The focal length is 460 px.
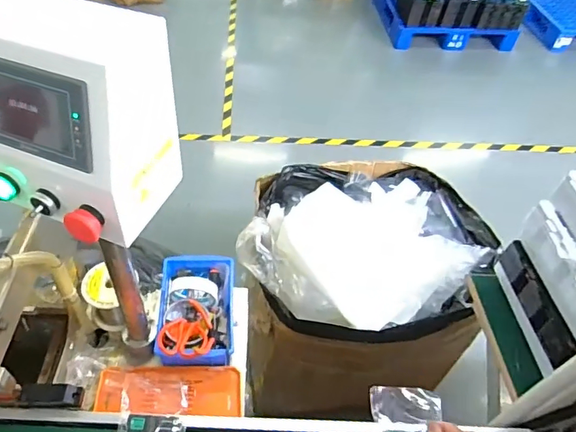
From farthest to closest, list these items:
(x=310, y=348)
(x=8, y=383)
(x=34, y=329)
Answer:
(x=310, y=348) > (x=34, y=329) > (x=8, y=383)

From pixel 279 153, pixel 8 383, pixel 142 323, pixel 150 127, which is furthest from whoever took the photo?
pixel 279 153

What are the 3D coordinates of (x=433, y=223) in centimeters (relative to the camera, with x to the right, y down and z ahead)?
(38.6, 1.9, 129.1)

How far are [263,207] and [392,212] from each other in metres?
0.348

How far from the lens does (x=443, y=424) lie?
667 mm

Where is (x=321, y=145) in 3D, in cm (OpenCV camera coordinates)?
(15.6, -34.4, 226.2)

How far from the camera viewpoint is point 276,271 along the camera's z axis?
1.083 m

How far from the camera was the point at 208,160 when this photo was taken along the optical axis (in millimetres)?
2226

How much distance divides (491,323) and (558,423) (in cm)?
20.7

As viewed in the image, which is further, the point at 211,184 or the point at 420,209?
the point at 211,184

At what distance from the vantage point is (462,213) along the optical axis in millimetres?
1279

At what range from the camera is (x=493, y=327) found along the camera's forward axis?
2.948 feet

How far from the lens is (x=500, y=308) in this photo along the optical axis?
925 millimetres

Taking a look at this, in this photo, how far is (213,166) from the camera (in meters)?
2.225

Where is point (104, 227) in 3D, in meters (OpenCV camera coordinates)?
(-0.187, 0.011, 0.451)

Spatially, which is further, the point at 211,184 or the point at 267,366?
the point at 211,184

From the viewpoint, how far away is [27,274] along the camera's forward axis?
23.04 inches

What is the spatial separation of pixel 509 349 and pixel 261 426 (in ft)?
1.544

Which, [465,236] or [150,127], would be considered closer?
[150,127]

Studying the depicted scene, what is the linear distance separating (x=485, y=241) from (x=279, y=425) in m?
0.774

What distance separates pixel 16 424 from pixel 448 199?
1127 mm

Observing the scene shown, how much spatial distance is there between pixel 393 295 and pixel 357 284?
9.0 centimetres

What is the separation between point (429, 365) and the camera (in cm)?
120.6
